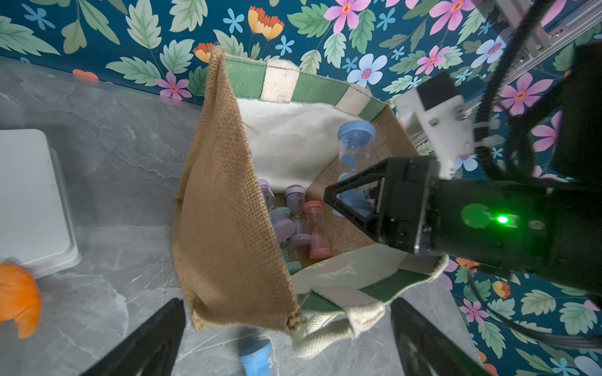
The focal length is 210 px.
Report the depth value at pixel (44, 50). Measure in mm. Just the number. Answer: 307
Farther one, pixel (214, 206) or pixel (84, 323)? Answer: pixel (84, 323)
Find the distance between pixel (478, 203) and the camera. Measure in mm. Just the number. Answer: 131
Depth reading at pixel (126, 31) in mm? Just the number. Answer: 312
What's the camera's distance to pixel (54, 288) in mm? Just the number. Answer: 224
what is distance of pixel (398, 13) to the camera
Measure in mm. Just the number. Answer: 379
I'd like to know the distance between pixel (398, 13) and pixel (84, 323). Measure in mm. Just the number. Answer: 618
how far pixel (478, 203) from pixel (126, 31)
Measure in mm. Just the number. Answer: 464
